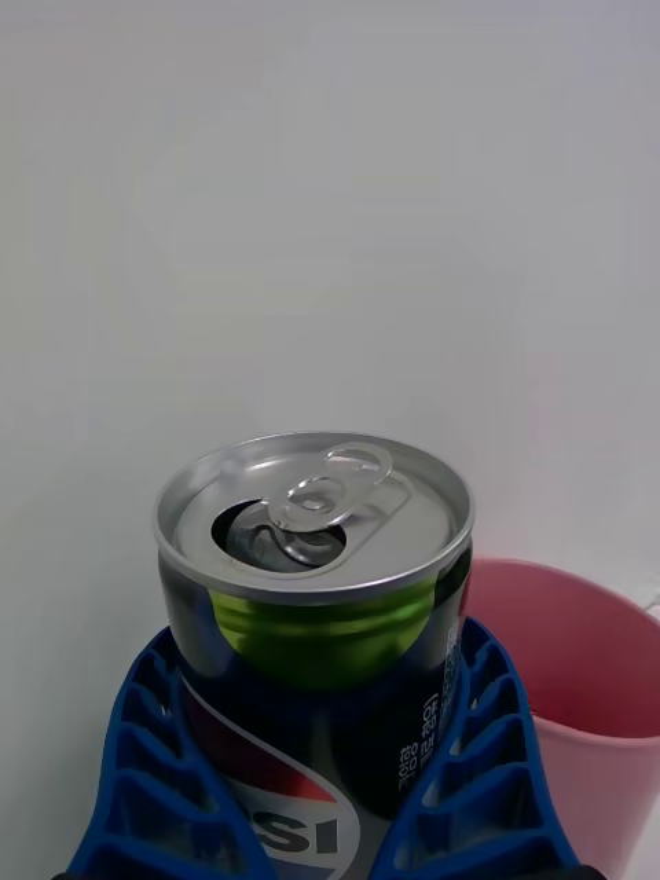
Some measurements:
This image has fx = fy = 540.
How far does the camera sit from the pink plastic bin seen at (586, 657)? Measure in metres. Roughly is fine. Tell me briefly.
0.39 metres or so.
